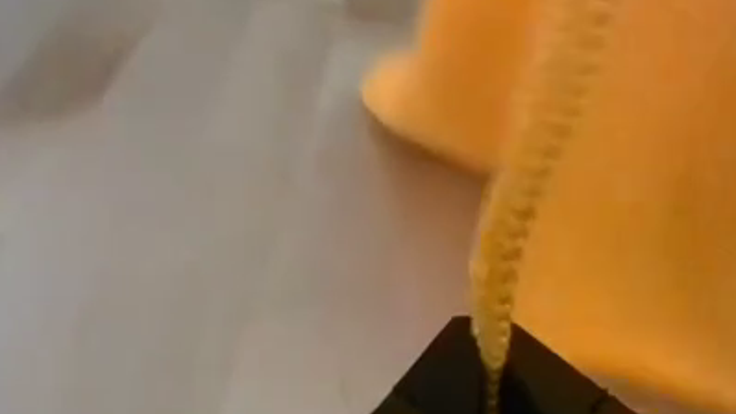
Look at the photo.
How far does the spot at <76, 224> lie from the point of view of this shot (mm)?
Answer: 228 mm.
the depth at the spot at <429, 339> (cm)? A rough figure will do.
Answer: 19 cm.
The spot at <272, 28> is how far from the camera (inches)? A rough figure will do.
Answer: 13 in.
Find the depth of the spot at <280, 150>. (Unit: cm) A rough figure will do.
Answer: 25 cm.
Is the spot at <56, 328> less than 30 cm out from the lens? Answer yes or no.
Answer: Yes.
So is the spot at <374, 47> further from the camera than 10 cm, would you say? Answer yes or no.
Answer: Yes.
